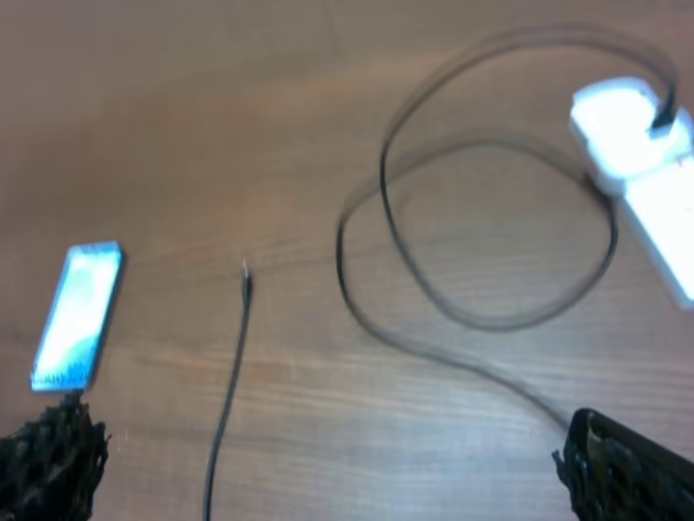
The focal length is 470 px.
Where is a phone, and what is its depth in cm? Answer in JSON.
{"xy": [75, 326], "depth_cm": 50.0}
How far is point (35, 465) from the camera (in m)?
0.073
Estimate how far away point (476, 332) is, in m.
0.388
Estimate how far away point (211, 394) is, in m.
0.429
